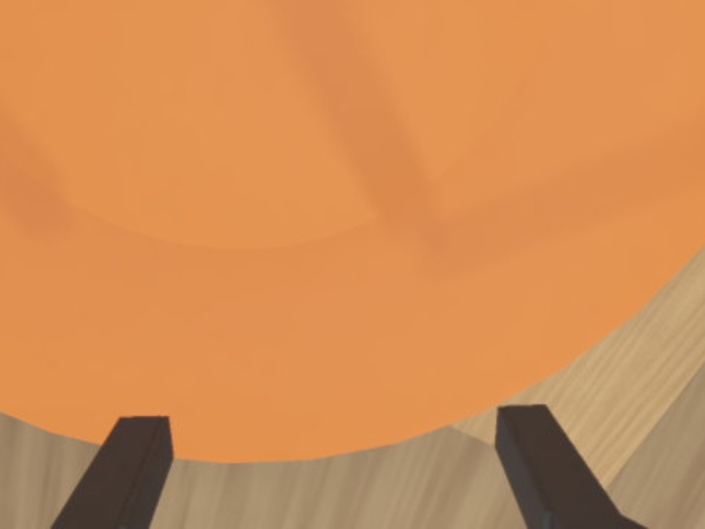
The distance between the camera and pixel (x=248, y=56) comes out to 0.150 meters.
Pixel (x=514, y=351) has a depth from the camera of 0.164 meters.
The camera sees pixel (x=423, y=187) at a depth of 0.160 meters.
The actual distance between pixel (x=514, y=351) and pixel (x=423, y=187) is close to 0.047 meters.
